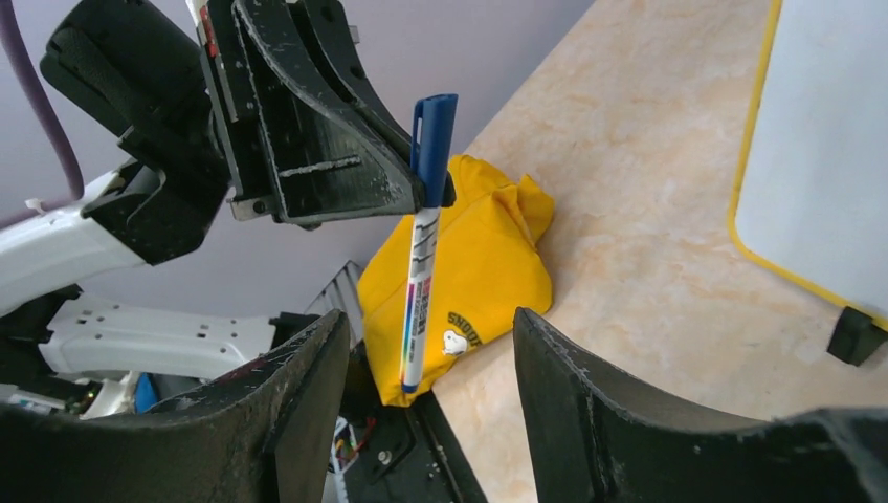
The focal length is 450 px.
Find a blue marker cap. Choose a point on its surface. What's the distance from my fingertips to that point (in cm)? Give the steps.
Where the fingertips would meet: pixel (432, 317), depth: about 14.9 cm
Blue marker cap: pixel (436, 107), depth: about 15.4 cm
Forward = object depth - fingertip depth = 15.4 - 14.9 = 0.5 cm
Right of the fingertips: about 0.1 cm
Down from the fingertips: about -7.1 cm
Distance = sqrt(forward^2 + right^2 + down^2) = sqrt(0.5^2 + 0.1^2 + (-7.1)^2) = 7.1 cm
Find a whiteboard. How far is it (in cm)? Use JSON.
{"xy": [808, 230], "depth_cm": 26.2}
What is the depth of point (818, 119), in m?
0.24
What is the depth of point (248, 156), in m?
0.21
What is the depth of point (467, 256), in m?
0.47
